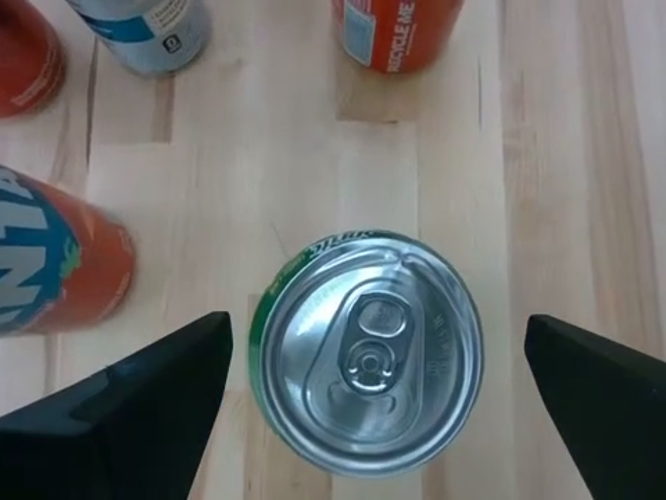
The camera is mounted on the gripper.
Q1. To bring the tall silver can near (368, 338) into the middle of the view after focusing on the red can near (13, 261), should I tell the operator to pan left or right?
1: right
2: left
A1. 1

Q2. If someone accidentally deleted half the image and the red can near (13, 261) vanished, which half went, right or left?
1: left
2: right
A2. 1

